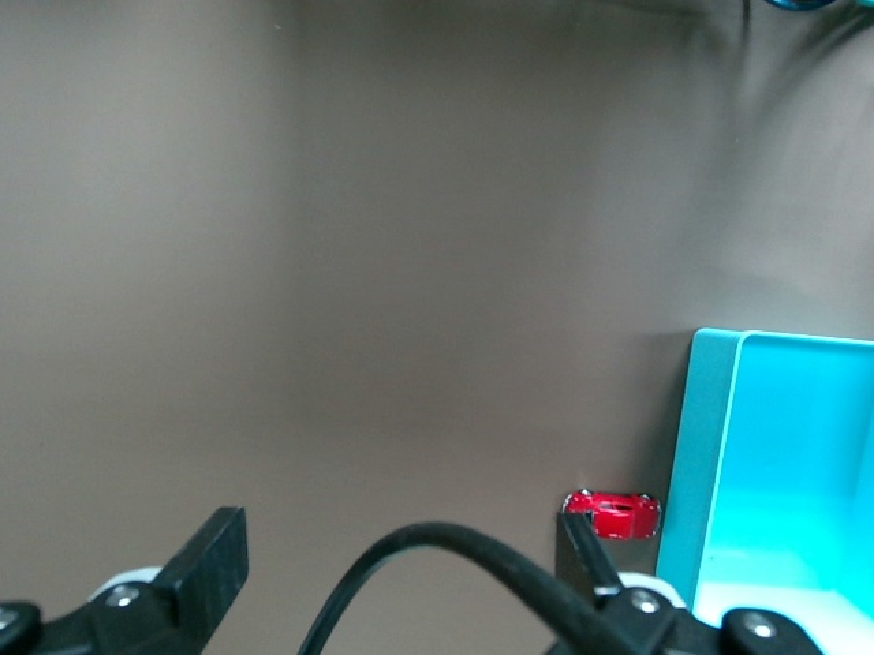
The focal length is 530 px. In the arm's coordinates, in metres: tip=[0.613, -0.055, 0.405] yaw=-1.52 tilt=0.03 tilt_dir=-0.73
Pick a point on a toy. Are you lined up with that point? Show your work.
Toy: at (615, 516)
Spot straight below the gripper: (417, 357)
Offset right in the picture ~ 0.194 m
Offset up in the picture ~ -0.164 m
Picture right, in the arm's axes = (cos(yaw), sin(yaw)) = (cos(-1.52), sin(-1.52)) = (0.051, -0.999)
Picture up, in the arm's axes = (-sin(yaw), cos(yaw)) = (0.999, 0.051)
Move = offset right * picture right + offset up * picture up = 0.194 * (0.051, -0.999) + (-0.164) * (0.999, 0.051) = (-0.154, -0.202) m
New position = tip + move = (0.613, -0.055) + (-0.154, -0.202) = (0.459, -0.257) m
Length of the move = sqrt((-0.154)**2 + (-0.202)**2) = 0.254 m
Lined up (within 0.02 m)? 0.254 >= 0.02, so no
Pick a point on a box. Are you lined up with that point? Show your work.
Box: at (712, 464)
Spot straight below the gripper: (417, 357)
Offset right in the picture ~ 0.257 m
Offset up in the picture ~ -0.090 m
Picture right, in the arm's axes = (cos(yaw), sin(yaw)) = (cos(-1.52), sin(-1.52)) = (0.051, -0.999)
Picture up, in the arm's axes = (-sin(yaw), cos(yaw)) = (0.999, 0.051)
Move = offset right * picture right + offset up * picture up = 0.257 * (0.051, -0.999) + (-0.090) * (0.999, 0.051) = (-0.077, -0.261) m
New position = tip + move = (0.613, -0.055) + (-0.077, -0.261) = (0.536, -0.316) m
Length of the move = sqrt((-0.077)**2 + (-0.261)**2) = 0.272 m
Lined up (within 0.02 m)? 0.272 >= 0.02, so no
